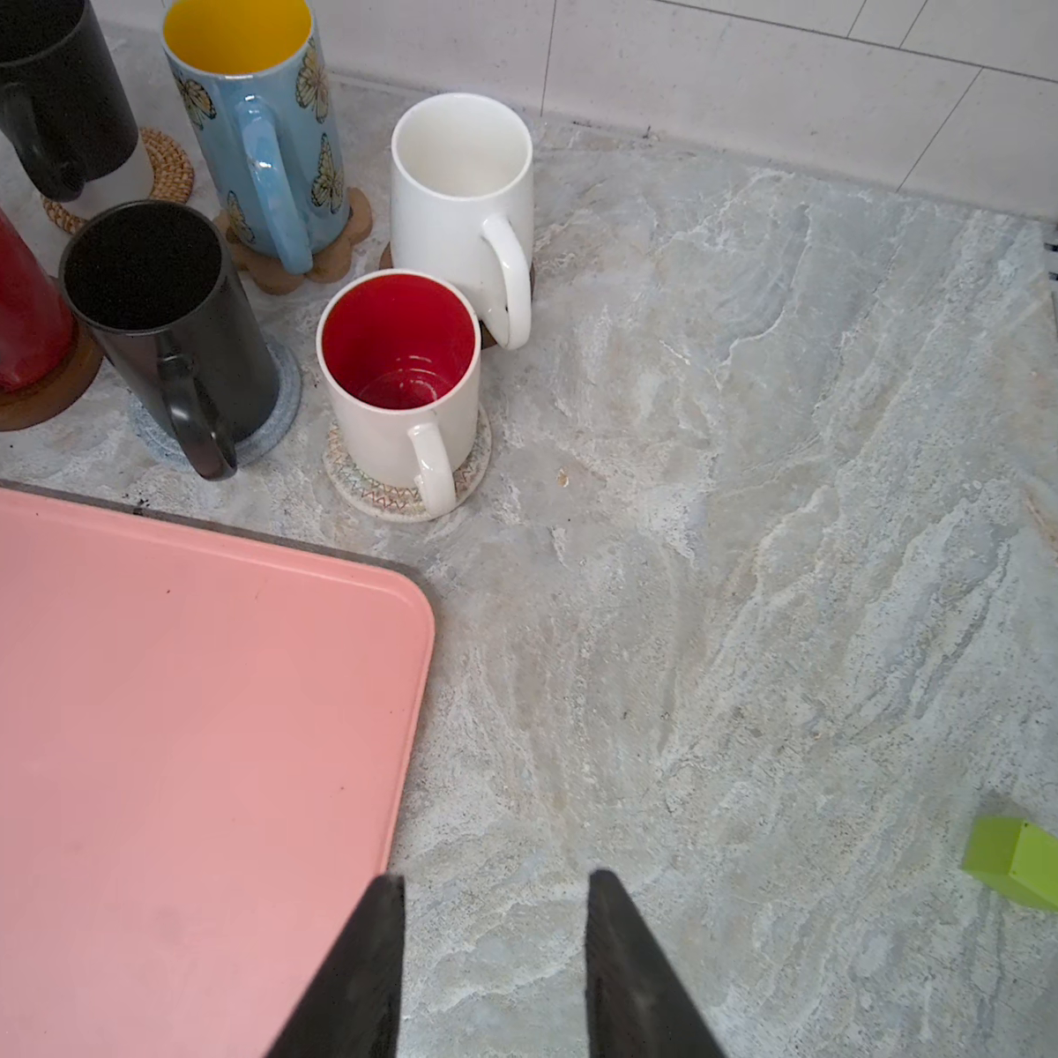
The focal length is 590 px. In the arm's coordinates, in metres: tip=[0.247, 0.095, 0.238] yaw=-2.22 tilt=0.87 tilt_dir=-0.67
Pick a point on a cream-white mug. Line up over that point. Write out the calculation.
Cream-white mug: pixel (473, 218)
Spot straight below the gripper: (466, 861)
Offset right in the picture ≈ 0.003 m
Offset up in the picture ≈ 0.311 m
Picture right, in the arm's axes = (cos(yaw), sin(yaw)) = (cos(-2.22), sin(-2.22)) = (-0.605, -0.797)
Picture up, in the arm's axes = (-sin(yaw), cos(yaw)) = (0.797, -0.605)
Move = offset right × picture right + offset up × picture up = 0.003 × (-0.605, -0.797) + 0.311 × (0.797, -0.605) = (0.246, -0.191) m
New position = tip + move = (0.247, 0.095) + (0.246, -0.191) = (0.493, -0.096) m
Length of the move = √(0.246² + (-0.191)²) = 0.311 m
Lined up before the move (within 0.02 m)? 0.311 ≥ 0.02, so no
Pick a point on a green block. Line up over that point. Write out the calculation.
Green block: pixel (1020, 861)
Spot straight below the gripper: (466, 861)
Offset right in the picture ≈ 0.270 m
Offset up in the picture ≈ -0.002 m
Picture right, in the arm's axes = (cos(yaw), sin(yaw)) = (cos(-2.22), sin(-2.22)) = (-0.605, -0.797)
Picture up, in the arm's axes = (-sin(yaw), cos(yaw)) = (0.797, -0.605)
Move = offset right × picture right + offset up × picture up = 0.270 × (-0.605, -0.797) + (-0.002) × (0.797, -0.605) = (-0.165, -0.214) m
New position = tip + move = (0.247, 0.095) + (-0.165, -0.214) = (0.082, -0.119) m
Length of the move = √((-0.165)² + (-0.214)²) = 0.270 m
Lined up before the move (within 0.02 m)? 0.270 ≥ 0.02, so no
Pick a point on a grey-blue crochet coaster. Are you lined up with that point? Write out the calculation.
Grey-blue crochet coaster: pixel (279, 420)
Spot straight below the gripper: (466, 861)
Offset right in the picture ≈ -0.120 m
Offset up in the picture ≈ 0.242 m
Picture right, in the arm's axes = (cos(yaw), sin(yaw)) = (cos(-2.22), sin(-2.22)) = (-0.605, -0.797)
Picture up, in the arm's axes = (-sin(yaw), cos(yaw)) = (0.797, -0.605)
Move = offset right × picture right + offset up × picture up = -0.120 × (-0.605, -0.797) + 0.242 × (0.797, -0.605) = (0.265, -0.051) m
New position = tip + move = (0.247, 0.095) + (0.265, -0.051) = (0.512, 0.044) m
Length of the move = √(0.265² + (-0.051)²) = 0.270 m
Lined up (within 0.02 m)? 0.270 ≥ 0.02, so no
